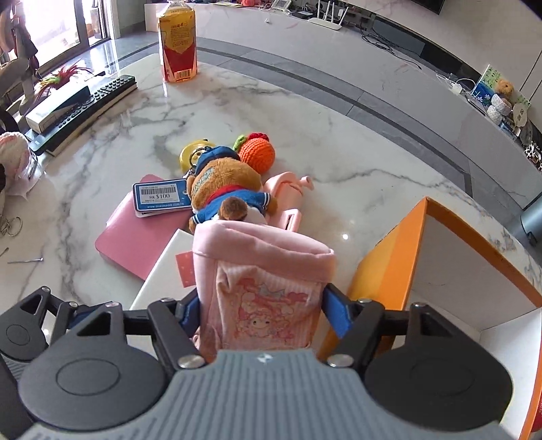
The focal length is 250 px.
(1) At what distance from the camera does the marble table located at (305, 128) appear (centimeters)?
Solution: 35.5 cm
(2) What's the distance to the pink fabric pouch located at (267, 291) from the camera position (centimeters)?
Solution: 11.0 cm
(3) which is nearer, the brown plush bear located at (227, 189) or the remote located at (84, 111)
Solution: the brown plush bear
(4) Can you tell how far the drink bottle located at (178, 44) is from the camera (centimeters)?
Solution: 32.4 cm
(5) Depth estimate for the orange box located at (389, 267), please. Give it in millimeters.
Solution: 161 mm
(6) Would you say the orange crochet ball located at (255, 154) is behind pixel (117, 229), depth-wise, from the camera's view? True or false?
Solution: true
